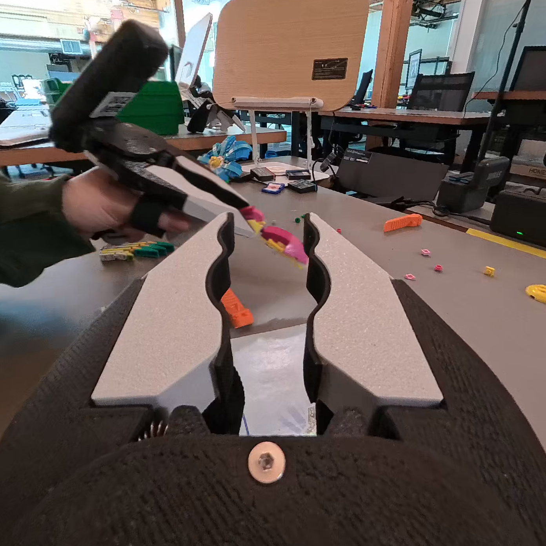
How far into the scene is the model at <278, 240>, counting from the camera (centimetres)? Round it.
27
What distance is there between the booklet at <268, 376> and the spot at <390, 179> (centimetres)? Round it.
56
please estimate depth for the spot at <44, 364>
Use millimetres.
236
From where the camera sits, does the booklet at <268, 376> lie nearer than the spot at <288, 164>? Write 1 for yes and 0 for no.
1
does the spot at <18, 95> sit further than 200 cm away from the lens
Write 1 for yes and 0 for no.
1
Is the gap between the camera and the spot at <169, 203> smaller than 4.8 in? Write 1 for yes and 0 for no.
0
